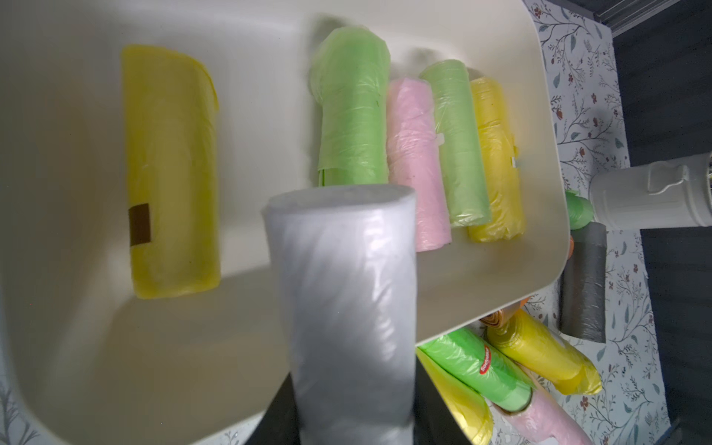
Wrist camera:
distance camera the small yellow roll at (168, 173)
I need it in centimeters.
13.5 centimeters
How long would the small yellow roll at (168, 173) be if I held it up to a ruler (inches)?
5.1 inches
